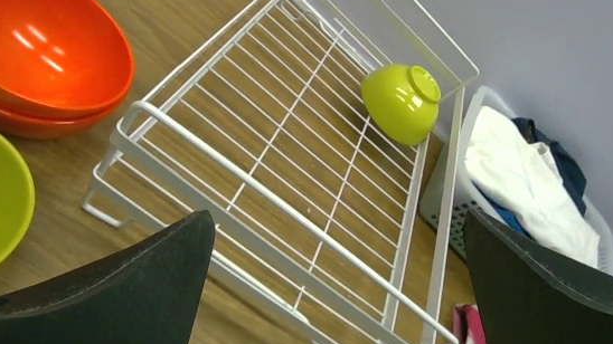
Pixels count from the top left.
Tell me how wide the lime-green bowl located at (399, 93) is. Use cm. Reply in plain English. The width across the lime-green bowl located at (399, 93) works out to 9.9 centimeters.
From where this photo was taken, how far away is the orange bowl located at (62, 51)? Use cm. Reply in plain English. The camera is separated from the orange bowl located at (62, 51) by 31.6 centimeters.
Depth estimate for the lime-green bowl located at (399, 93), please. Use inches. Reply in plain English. The range from the camera to the lime-green bowl located at (399, 93) is 20.4 inches.
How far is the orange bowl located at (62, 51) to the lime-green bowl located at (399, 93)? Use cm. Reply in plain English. The distance of the orange bowl located at (62, 51) from the lime-green bowl located at (399, 93) is about 33.4 centimeters.
